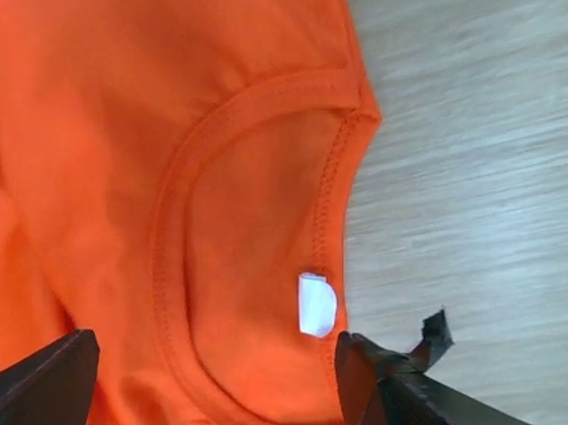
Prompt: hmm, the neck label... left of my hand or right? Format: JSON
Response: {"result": "right"}

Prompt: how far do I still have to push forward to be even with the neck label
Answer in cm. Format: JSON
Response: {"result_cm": 5.3}

